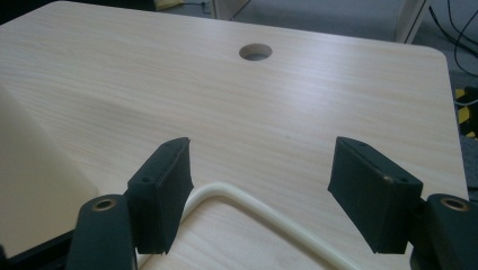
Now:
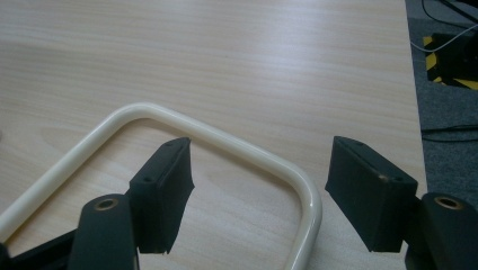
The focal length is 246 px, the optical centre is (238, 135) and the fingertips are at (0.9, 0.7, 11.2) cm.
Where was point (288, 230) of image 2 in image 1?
out of view
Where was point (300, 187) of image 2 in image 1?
out of view
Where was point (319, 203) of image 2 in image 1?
out of view
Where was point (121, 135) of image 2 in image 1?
[200, 208]
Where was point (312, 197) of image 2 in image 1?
out of view
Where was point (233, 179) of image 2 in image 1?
[301, 267]
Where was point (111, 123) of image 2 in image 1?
[195, 198]
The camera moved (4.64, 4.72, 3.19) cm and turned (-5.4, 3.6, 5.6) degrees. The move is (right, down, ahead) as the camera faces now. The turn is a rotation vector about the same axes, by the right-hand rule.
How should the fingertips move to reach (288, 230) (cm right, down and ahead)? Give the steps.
Match in image 1: out of view, so can't triangulate
Estimated depth ≈ 13.9 cm
Right of the camera = (x − centre x) × depth ÷ focal length = (288 − 238) × 13.9 ÷ 246 = 2.8 cm
Down from the camera = (y − centre y) × depth ÷ focal length = (230 − 135) × 13.9 ÷ 246 = 5.4 cm
From the fingertips = (right, down, depth) − fingertips = (2.8, 5.4, 13.9) − (0.9, 0.7, 11.2) = (1.9, 4.7, 2.7) cm
Between the fingers? no
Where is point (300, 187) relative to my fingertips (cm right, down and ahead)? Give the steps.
Match in image 1: out of view, so can't triangulate
Estimated depth ≈ 14.3 cm
Right of the camera = (x − centre x) × depth ÷ focal length = (300 − 238) × 14.3 ÷ 246 = 3.6 cm
Down from the camera = (y − centre y) × depth ÷ focal length = (187 − 135) × 14.3 ÷ 246 = 3.0 cm
From the fingertips = (right, down, depth) − fingertips = (3.6, 3.0, 14.3) − (0.9, 0.7, 11.2) = (2.7, 2.3, 3.1) cm
Between the fingers? no
